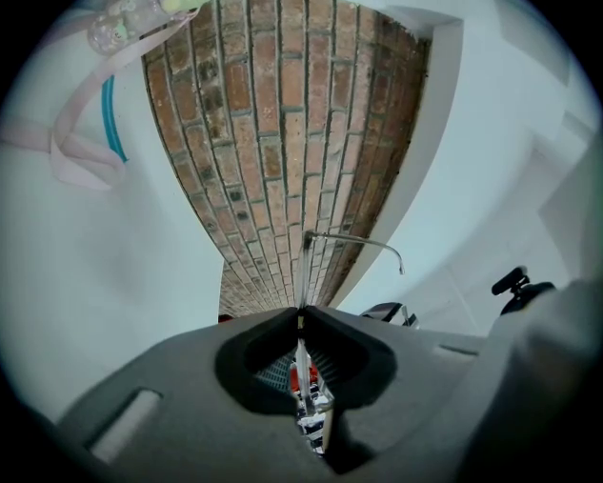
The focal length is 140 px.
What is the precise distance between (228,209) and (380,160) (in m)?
0.521

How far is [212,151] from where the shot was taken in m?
0.286

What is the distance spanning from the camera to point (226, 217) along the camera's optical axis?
0.442 metres

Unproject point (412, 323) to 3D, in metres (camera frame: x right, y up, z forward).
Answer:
(0.127, -0.095, 0.127)

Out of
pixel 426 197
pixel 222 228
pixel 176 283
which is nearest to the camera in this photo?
pixel 176 283

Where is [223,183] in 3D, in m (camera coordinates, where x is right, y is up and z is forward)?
(-0.217, 0.161, 0.355)

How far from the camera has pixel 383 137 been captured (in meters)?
0.343

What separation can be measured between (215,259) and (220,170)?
1.131 feet

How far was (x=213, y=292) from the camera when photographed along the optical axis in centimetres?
46.0

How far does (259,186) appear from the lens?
391mm

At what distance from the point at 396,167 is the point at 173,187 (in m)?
0.706

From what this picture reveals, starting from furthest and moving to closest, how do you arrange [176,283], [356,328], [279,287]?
1. [279,287]
2. [176,283]
3. [356,328]

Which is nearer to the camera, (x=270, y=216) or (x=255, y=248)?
(x=270, y=216)

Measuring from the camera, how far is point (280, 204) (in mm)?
456

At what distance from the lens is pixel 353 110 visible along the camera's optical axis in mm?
279

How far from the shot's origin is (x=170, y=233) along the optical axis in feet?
0.924

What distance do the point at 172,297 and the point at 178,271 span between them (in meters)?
0.067

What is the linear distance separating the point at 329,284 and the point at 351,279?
10.41 inches

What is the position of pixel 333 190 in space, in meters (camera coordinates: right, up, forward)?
(0.109, 0.174, 0.461)

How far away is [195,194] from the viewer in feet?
1.163

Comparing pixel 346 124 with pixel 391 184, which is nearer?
pixel 346 124

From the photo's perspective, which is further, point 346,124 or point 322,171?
point 322,171

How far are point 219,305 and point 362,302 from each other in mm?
1203
